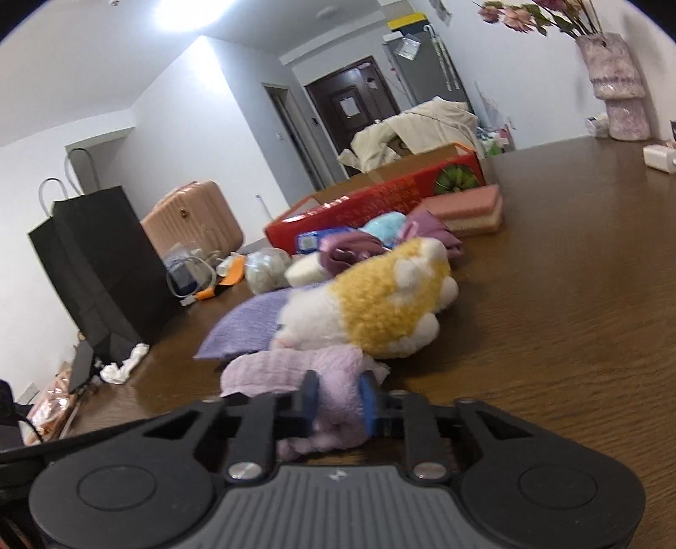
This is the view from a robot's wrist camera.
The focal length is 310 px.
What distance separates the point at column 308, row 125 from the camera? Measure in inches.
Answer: about 151.5 in
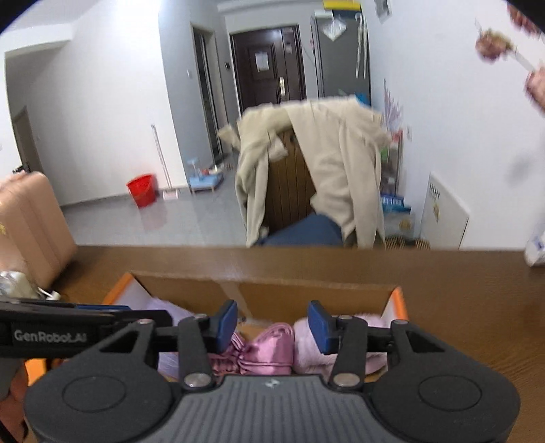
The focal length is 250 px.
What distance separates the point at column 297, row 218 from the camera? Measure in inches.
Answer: about 36.0 in
